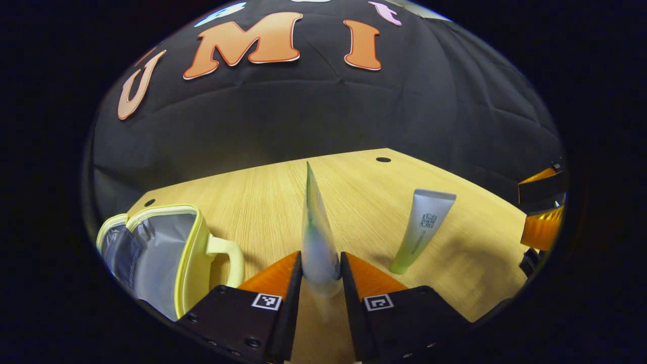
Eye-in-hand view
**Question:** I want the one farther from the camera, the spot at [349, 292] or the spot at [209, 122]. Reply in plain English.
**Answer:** Comparing the spot at [349, 292] with the spot at [209, 122], the object at greater depth is the spot at [209, 122].

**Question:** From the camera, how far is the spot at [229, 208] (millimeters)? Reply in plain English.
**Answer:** The range from the camera to the spot at [229, 208] is 298 mm.

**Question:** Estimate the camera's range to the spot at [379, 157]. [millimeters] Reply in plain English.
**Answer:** The spot at [379, 157] lies at roughly 545 mm from the camera.

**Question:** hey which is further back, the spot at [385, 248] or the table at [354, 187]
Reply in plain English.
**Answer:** Ranking the spot at [385, 248] and the table at [354, 187] by depth, the farther comes out as the table at [354, 187].

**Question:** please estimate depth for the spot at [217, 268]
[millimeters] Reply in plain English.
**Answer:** In camera coordinates, the spot at [217, 268] has a depth of 158 mm.

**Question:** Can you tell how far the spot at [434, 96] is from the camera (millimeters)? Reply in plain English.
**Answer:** Relative to the camera, the spot at [434, 96] sits at a depth of 544 mm.

